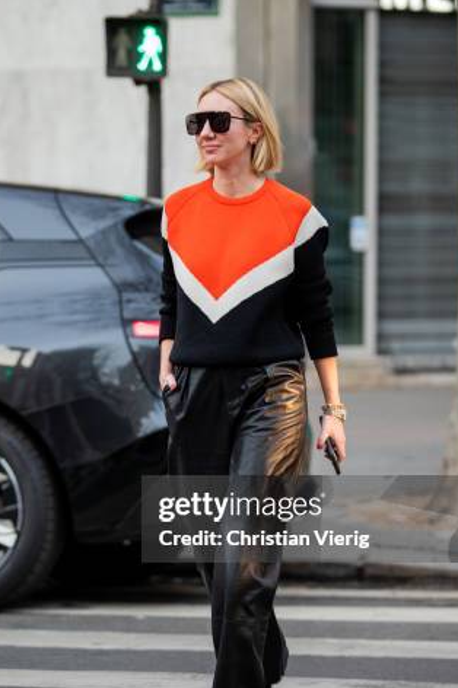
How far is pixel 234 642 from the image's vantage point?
5.44 m

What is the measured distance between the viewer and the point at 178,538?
6531 mm

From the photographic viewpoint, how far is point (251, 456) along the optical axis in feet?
18.1

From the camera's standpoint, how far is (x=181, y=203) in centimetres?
568

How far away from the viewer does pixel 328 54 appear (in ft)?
57.5

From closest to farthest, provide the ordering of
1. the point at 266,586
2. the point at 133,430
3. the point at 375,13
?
the point at 266,586 < the point at 133,430 < the point at 375,13

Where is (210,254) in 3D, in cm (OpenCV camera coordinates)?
(-5, -24, 559)

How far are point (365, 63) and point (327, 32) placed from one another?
45 centimetres

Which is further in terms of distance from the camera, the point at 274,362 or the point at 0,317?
the point at 0,317

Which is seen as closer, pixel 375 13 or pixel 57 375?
pixel 57 375

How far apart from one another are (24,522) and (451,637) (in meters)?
1.69

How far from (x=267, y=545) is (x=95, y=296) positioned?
273 cm

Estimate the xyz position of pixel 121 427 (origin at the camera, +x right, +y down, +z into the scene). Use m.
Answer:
(-0.41, 0.32, 7.88)

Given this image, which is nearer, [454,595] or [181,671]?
[181,671]

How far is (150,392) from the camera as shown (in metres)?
7.89

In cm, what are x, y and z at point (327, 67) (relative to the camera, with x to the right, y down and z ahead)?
(83, -234, 1754)

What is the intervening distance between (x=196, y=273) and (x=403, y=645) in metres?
2.33

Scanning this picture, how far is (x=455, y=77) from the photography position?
1794cm

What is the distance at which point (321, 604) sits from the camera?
8.48 meters

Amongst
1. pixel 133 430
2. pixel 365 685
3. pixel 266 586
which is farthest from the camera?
pixel 133 430

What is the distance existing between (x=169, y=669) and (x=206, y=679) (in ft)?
0.75

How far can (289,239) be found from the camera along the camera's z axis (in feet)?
18.3

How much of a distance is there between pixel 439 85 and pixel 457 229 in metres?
1.27
